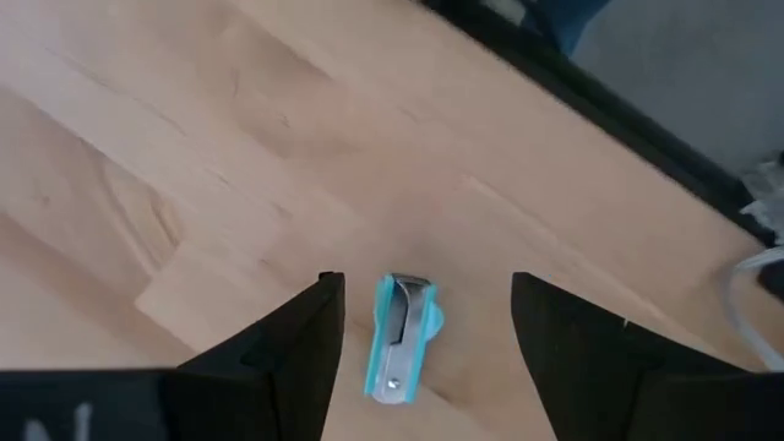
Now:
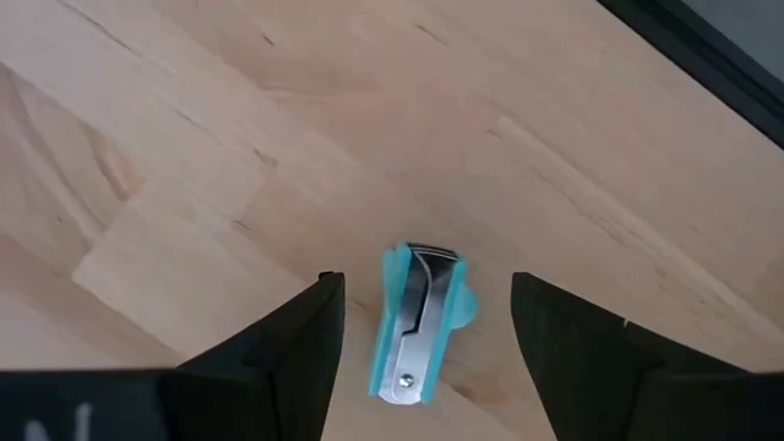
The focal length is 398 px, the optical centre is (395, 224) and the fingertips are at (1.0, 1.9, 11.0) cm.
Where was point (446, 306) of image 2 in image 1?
[422, 321]
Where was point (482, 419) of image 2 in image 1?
[458, 418]
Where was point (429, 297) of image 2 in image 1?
[409, 314]
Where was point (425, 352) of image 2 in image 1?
[408, 359]
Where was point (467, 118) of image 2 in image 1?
[438, 177]
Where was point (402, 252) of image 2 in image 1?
[388, 281]
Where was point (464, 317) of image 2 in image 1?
[434, 329]
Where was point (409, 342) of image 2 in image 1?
[395, 351]
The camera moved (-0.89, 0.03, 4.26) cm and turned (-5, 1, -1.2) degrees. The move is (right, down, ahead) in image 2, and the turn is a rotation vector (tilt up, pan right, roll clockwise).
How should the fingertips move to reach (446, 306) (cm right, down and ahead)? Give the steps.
In image 1: (422, 321)
Lens distortion: small
Without the rotation = (422, 321) rotated by (5, -1, 1.2) degrees = (413, 285)
Shift in x = 413 - 446 = -33 px
Pixels from centre = 413 - 395 = 18 px
Depth = (focal length × move right - pixels from centre × move ahead) / shift = (398 × (-0.89) - 18 × 4.26) / (-33) = (-354.22 - 76.68) / (-33) = -430.9 / (-33) = 13.1 cm
Right of the camera = (x - centre x) × depth / focal length = (446 - 395) × 13.1 / 398 = 1.7 cm
Down from the camera = (y - centre y) × depth / focal length = (306 - 224) × 13.1 / 398 = 2.7 cm
Offset = (right, down, depth) - fingertips = (1.7, 2.7, 13.1) - (1.0, 1.9, 11.0) = (0.7, 0.8, 2.1) cm
Is that point where the fingertips would close? no
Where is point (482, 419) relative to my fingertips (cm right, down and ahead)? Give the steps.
In image 1: (458, 418)
Lens distortion: small
Without the rotation = (458, 418) rotated by (5, -1, 1.2) degrees = (445, 377)
Shift in y = 377 - 419 = -42 px
Pixels from centre = 377 - 224 = 153 px
Depth = (focal length × move down - pixels from centre × move ahead) / shift = (398 × 0.03 - 153 × 4.26) / (-42) = (11.94 - 651.78) / (-42) = -639.84 / (-42) = 15.2 cm
Right of the camera = (x - centre x) × depth / focal length = (482 - 395) × 15.2 / 398 = 3.3 cm
Down from the camera = (y - centre y) × depth / focal length = (419 - 224) × 15.2 / 398 = 7.4 cm
Offset = (right, down, depth) - fingertips = (3.3, 7.4, 15.2) - (1.0, 1.9, 11.0) = (2.3, 5.5, 4.2) cm
Is that point where the fingertips would close? no
